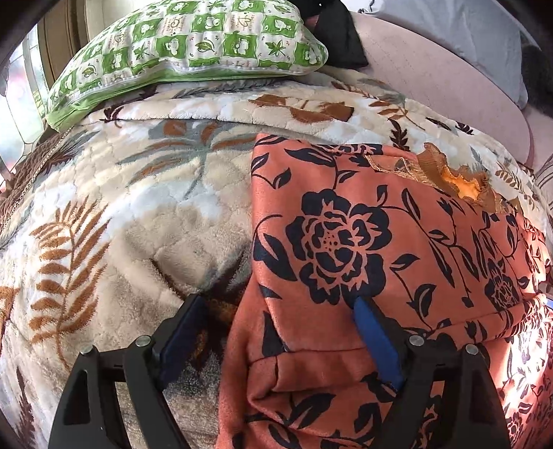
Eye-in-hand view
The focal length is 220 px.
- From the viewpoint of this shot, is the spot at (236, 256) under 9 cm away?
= No
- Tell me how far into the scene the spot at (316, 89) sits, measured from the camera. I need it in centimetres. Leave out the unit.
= 30.2
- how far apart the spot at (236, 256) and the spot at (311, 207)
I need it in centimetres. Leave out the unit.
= 5.5
